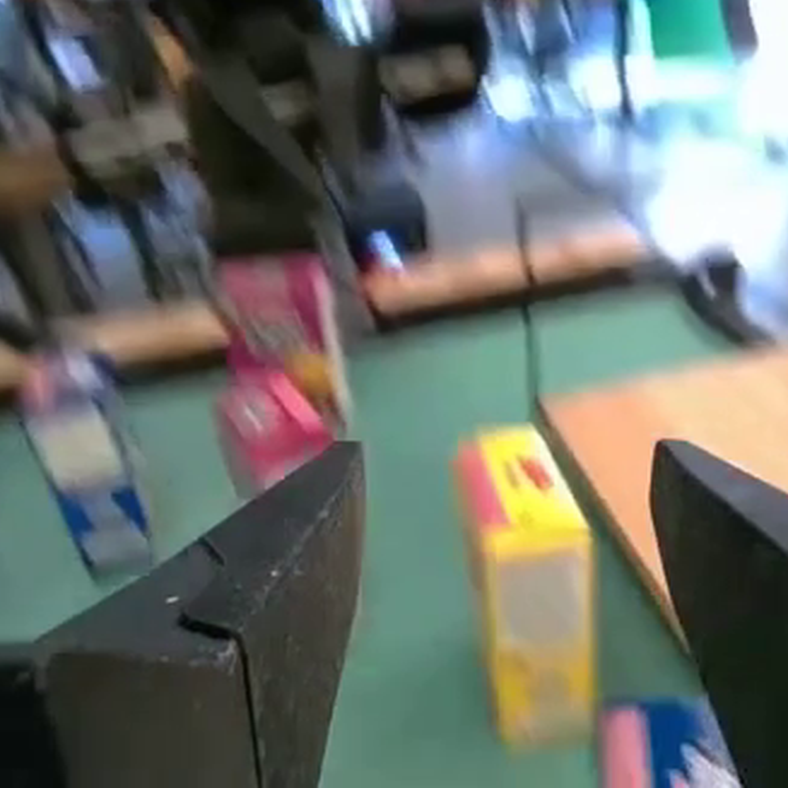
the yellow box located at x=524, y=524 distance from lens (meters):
0.305
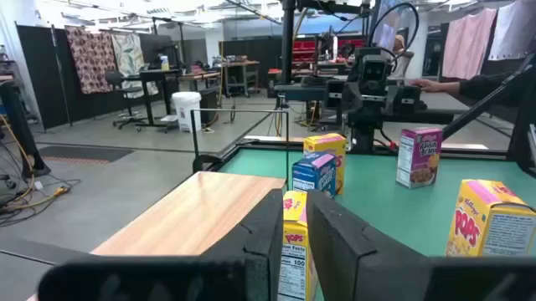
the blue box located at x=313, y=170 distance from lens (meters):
0.383
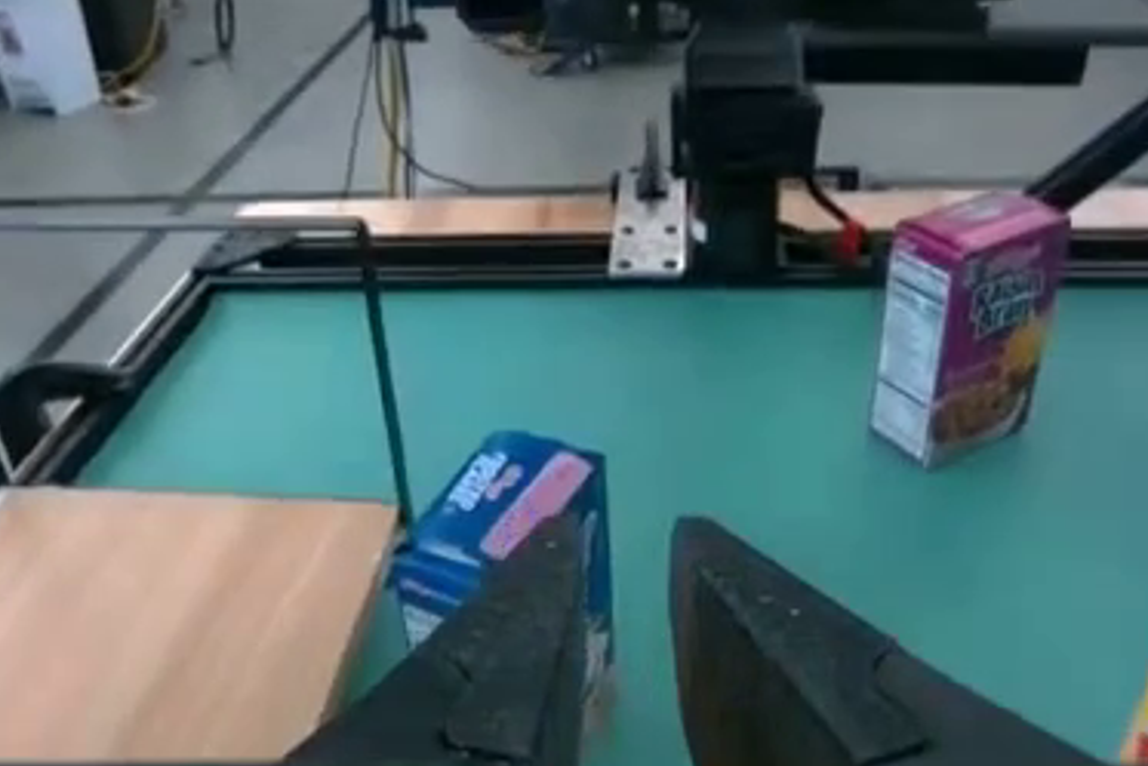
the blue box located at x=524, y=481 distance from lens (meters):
0.316
